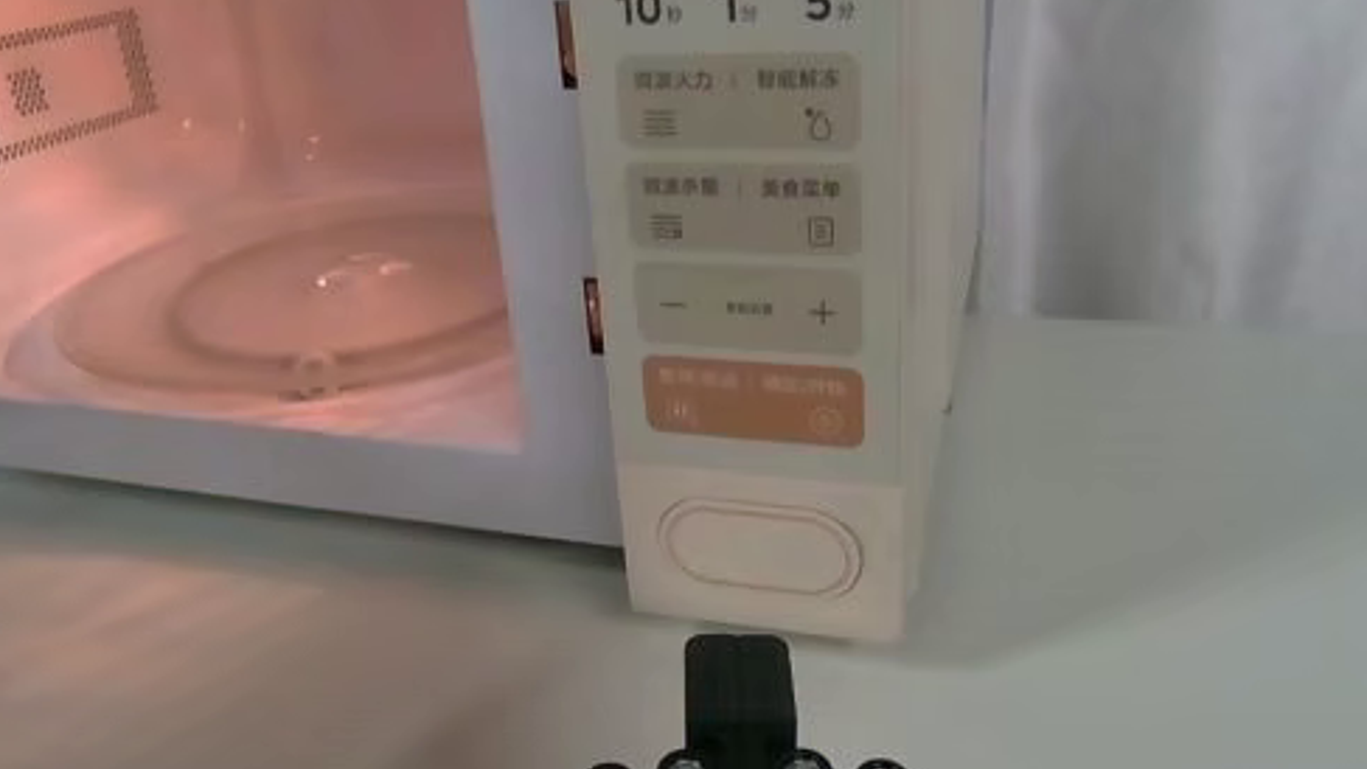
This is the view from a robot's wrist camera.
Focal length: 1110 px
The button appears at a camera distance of 30.8 cm.
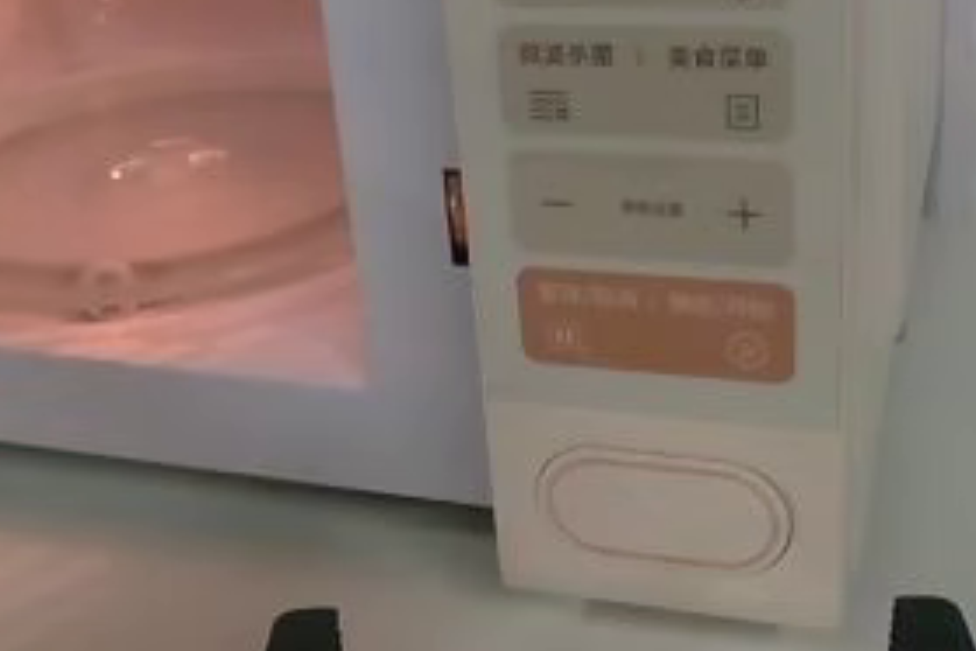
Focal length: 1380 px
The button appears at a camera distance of 30.6 cm.
